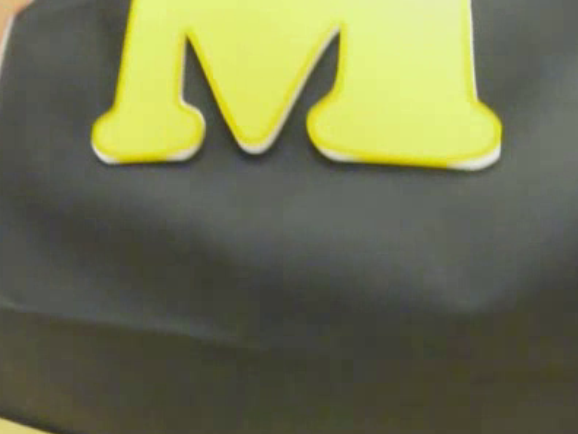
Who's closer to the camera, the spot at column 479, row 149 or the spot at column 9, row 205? the spot at column 479, row 149
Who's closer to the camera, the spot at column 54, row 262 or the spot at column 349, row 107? the spot at column 349, row 107
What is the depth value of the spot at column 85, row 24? ~16.2 inches
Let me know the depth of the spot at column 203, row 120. ~15.3 inches
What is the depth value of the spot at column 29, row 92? ~16.8 inches
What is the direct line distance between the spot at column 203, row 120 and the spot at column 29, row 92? ~8.4 inches
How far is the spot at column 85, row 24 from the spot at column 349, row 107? ~11.5 inches
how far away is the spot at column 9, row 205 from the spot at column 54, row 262 ~3.7 inches
